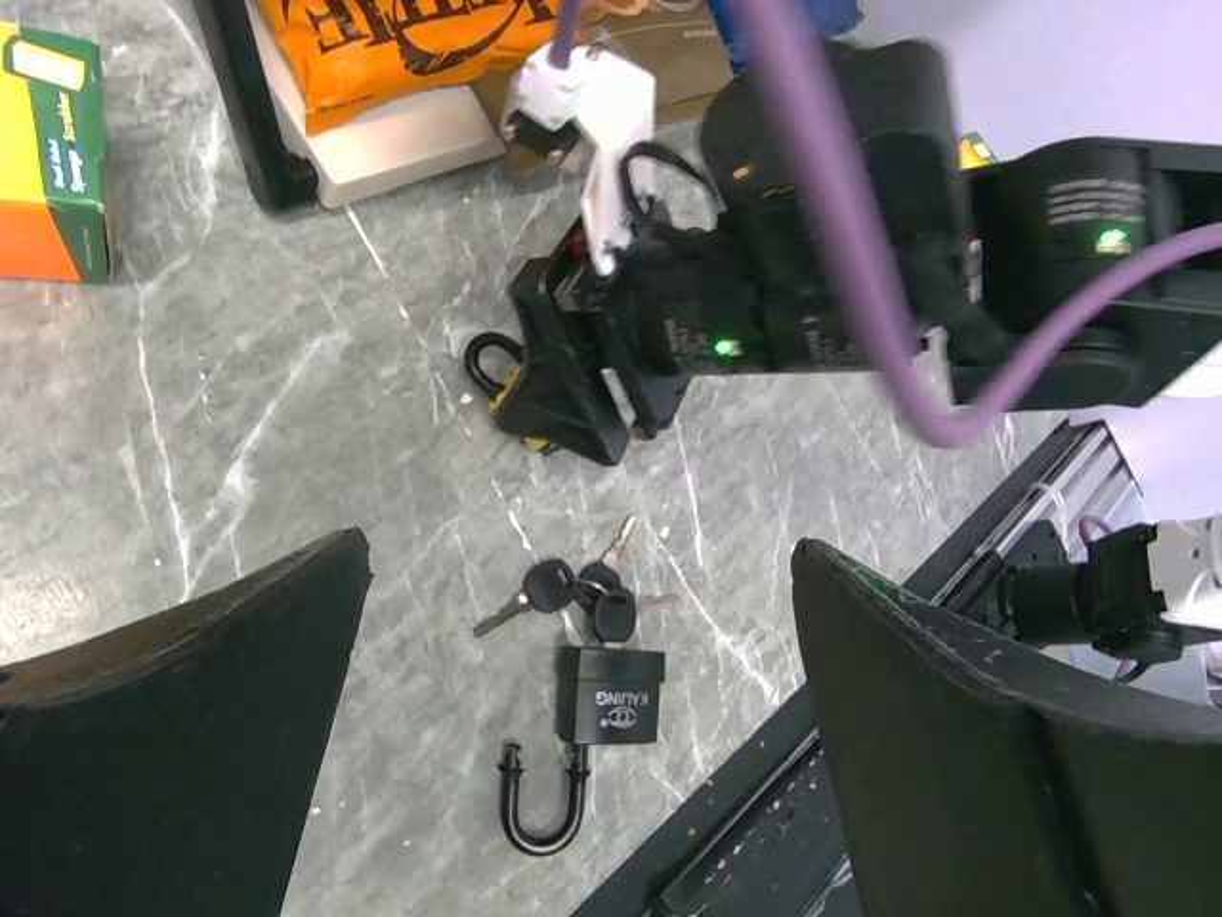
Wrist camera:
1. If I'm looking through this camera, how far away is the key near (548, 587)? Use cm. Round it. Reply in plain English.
Along the camera's viewing axis, the key near (548, 587) is 40 centimetres out.
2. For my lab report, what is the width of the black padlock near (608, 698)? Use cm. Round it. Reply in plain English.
The true width of the black padlock near (608, 698) is 5 centimetres.
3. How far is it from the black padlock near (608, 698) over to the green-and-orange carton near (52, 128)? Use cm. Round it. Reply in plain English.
Taking depth into account, the black padlock near (608, 698) and the green-and-orange carton near (52, 128) are 33 centimetres apart.
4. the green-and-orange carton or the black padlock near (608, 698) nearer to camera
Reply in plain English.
From the camera's viewpoint, the closer of the green-and-orange carton and the black padlock near (608, 698) is the green-and-orange carton.
